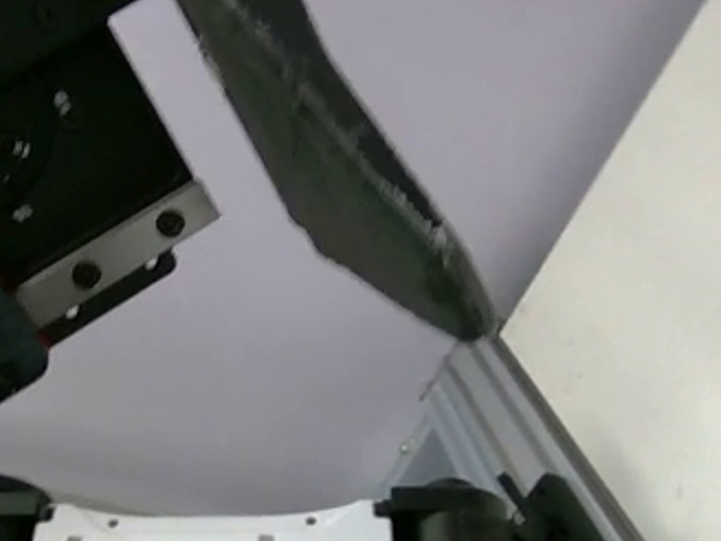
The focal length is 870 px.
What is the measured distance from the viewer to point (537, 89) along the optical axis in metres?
0.565

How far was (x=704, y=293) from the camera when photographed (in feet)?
1.515

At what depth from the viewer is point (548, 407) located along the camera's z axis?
54.7 centimetres

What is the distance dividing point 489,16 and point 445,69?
1.50 inches

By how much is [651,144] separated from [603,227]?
0.178ft

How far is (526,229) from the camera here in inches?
24.36

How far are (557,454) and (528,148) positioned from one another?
20.0 cm

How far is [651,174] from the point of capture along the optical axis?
51.4 cm

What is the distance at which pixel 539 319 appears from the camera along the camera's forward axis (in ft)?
1.872

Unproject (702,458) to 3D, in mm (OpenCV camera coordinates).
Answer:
(169, 94, 438)

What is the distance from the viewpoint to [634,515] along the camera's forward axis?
46.5cm

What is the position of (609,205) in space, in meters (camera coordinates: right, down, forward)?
(0.148, -0.037, 0.537)

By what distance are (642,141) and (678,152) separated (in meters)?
0.030

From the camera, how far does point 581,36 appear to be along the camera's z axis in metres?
0.553

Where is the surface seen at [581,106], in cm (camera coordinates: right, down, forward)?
(14.0, -10.4, 58.3)

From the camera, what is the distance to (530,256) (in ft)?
2.079

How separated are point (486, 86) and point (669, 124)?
0.358 ft

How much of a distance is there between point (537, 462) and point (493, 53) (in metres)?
0.248
